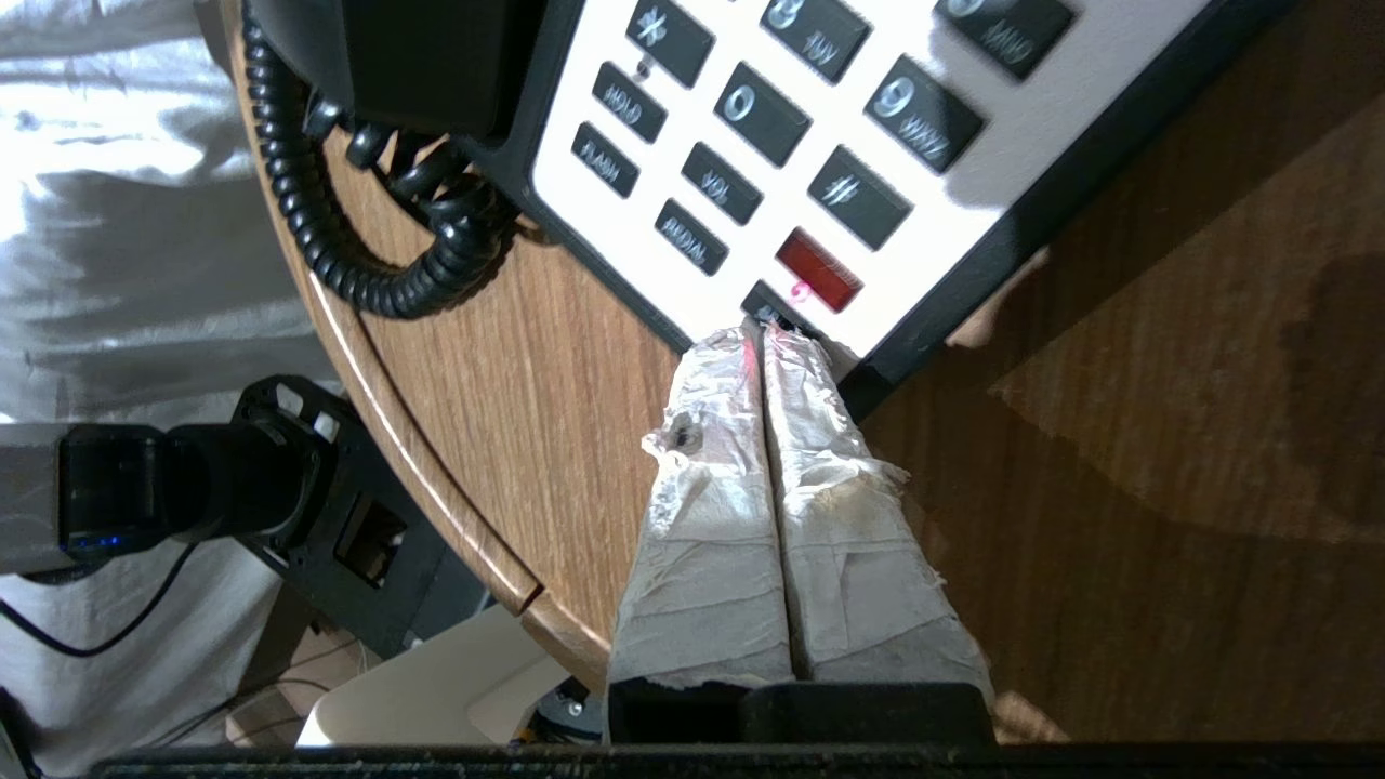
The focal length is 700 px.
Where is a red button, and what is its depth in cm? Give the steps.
Pixel: (818, 268)
Opposite edges: (785, 242), (852, 301)
Size in the image = sqrt((852 - 785)^2 + (301 - 242)^2) = 89 px
Physical size: about 1.5 cm
Depth = focal length * physical size / size in the image = 700 * 1.5 / 89 = 11.8 cm
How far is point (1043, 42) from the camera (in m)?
0.09
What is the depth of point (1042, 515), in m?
0.15
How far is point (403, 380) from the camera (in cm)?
23.9
